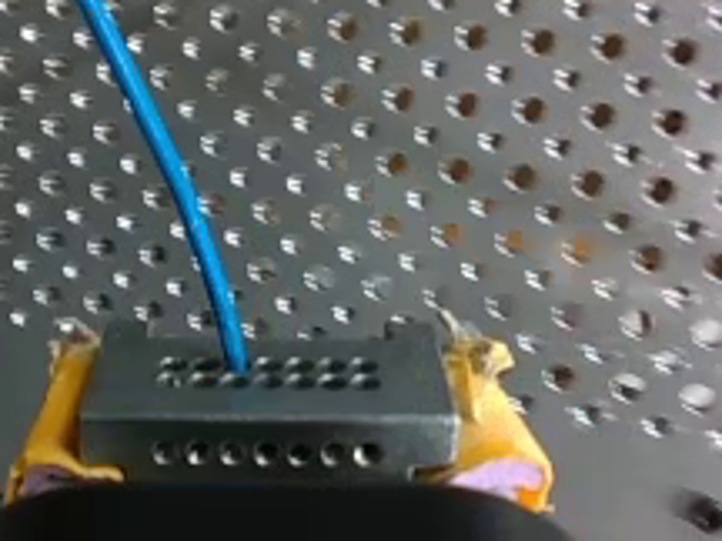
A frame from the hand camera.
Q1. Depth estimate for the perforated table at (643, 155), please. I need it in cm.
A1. ~32.6 cm

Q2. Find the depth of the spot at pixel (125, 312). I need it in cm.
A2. ~35.3 cm

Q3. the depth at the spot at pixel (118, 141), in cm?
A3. ~35.4 cm

